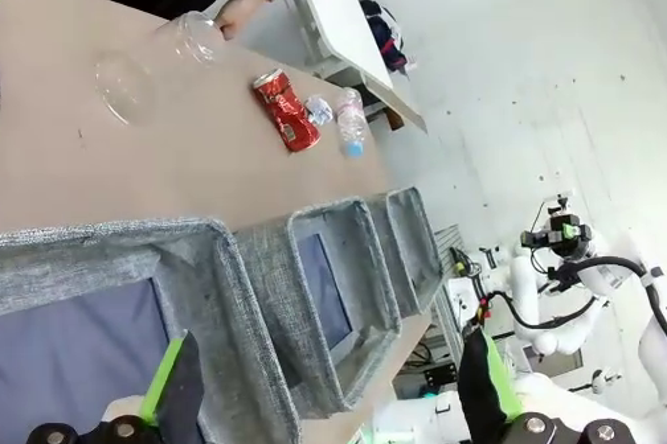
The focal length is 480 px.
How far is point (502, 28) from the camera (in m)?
3.390
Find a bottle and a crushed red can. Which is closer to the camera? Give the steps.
Bottle: at (351, 122), depth ~ 96.1 cm
Crushed red can: at (275, 91), depth ~ 68.0 cm
Compare the depths: 68.0 < 96.1
Closer: crushed red can
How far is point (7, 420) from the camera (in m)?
0.245
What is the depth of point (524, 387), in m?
0.830
